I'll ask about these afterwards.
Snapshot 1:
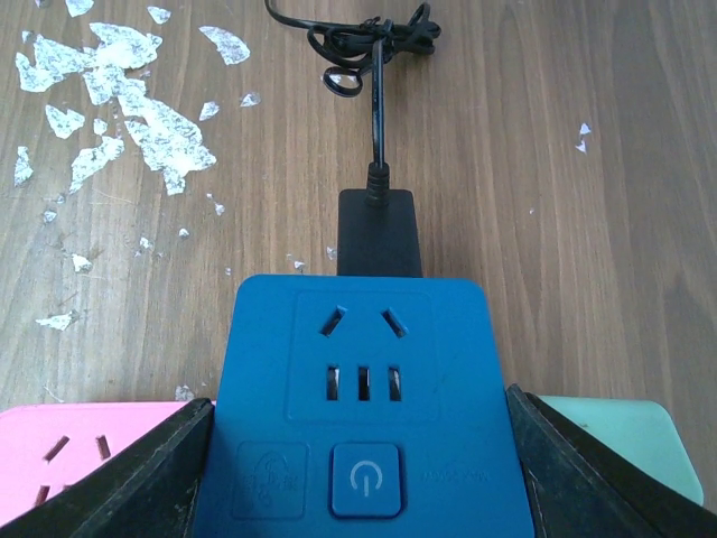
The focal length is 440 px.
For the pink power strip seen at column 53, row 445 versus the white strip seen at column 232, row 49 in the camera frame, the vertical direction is down.
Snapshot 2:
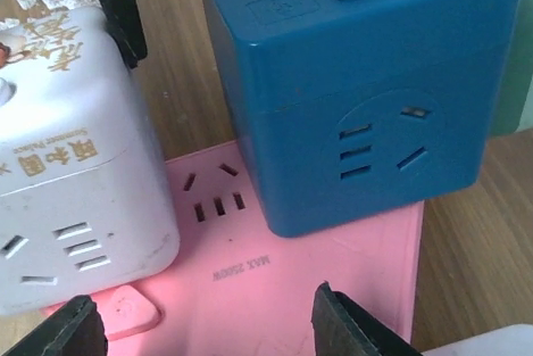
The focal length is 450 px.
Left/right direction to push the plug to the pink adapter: left.
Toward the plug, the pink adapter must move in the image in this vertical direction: up.
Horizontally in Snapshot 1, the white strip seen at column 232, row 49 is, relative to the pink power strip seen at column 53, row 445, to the right.
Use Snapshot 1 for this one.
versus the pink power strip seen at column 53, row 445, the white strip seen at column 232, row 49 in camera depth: farther
